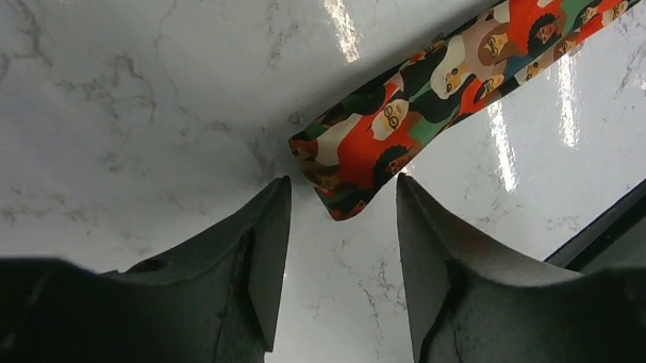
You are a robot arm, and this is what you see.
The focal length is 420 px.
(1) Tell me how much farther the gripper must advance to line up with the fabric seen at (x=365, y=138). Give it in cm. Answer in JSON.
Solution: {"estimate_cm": 0.8}
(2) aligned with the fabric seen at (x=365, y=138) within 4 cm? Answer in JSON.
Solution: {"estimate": true}
